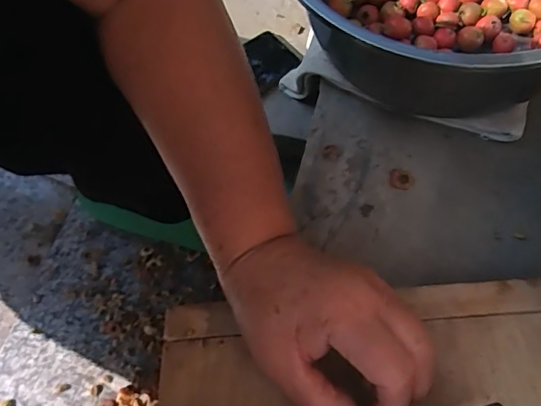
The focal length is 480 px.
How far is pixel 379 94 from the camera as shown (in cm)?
40.5

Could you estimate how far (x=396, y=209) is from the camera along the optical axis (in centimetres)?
37.8

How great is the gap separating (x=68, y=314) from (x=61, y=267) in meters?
0.060

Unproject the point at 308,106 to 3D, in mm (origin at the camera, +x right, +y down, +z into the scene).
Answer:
(48, -121, 576)

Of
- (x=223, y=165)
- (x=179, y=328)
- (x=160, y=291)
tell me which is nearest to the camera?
(x=223, y=165)

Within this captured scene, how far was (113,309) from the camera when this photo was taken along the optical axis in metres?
0.584

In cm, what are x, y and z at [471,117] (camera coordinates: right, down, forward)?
(17.3, -7.3, 38.5)

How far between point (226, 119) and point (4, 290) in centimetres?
45.3

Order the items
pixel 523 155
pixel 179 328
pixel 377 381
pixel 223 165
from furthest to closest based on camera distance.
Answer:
pixel 523 155
pixel 179 328
pixel 223 165
pixel 377 381

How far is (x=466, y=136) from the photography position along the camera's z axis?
1.297ft

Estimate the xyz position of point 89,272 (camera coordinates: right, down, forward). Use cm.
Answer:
(-21.1, 7.8, 60.9)

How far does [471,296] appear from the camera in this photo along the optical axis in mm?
316

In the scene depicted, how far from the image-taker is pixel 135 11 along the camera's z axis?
0.282 metres

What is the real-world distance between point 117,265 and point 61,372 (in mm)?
123

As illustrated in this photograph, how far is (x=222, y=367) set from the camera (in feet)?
1.079

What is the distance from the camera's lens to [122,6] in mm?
283

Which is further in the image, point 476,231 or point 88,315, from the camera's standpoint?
point 88,315

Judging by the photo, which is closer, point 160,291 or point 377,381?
point 377,381

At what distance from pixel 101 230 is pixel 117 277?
0.065 metres

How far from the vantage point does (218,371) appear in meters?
0.328

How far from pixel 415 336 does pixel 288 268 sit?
80mm

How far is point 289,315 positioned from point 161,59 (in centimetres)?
16.8

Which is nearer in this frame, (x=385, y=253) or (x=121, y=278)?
(x=385, y=253)
